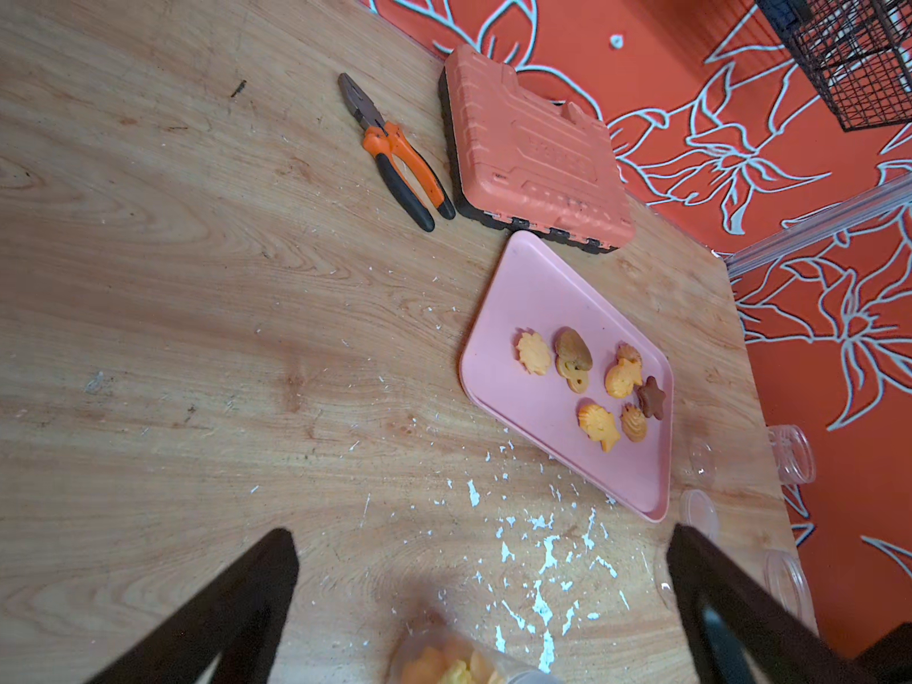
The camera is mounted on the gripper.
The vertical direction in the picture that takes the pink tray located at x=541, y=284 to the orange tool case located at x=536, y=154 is up.
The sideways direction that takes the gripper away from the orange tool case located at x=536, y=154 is left.
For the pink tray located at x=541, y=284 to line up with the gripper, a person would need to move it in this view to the left.
